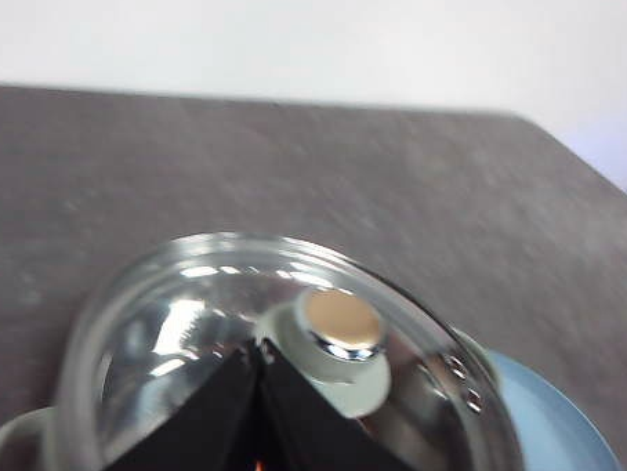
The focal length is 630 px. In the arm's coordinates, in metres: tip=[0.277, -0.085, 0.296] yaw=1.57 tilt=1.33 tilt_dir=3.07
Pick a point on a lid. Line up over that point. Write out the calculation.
Lid: at (210, 293)
Going straight down, the gripper lands: below the image
Error right in the image ≈ 0.015 m
Error up in the image ≈ 0.205 m
Image right, in the arm's axes = (cos(yaw), sin(yaw)) = (cos(1.57), sin(1.57)) = (0.001, 1.000)
Image up, in the arm's axes = (-sin(yaw), cos(yaw)) = (-1.000, 0.001)
Move = error right × image right + error up × image up = 0.015 × (0.001, 1.000) + 0.205 × (-1.000, 0.001) = (-0.205, 0.015) m
Goal = tip + move = (0.277, -0.085) + (-0.205, 0.015) = (0.072, -0.070) m
Length of the move = √((-0.205)² + 0.015²) = 0.206 m
Lined up before moving (within 0.02 m)? 0.206 ≥ 0.02, so no
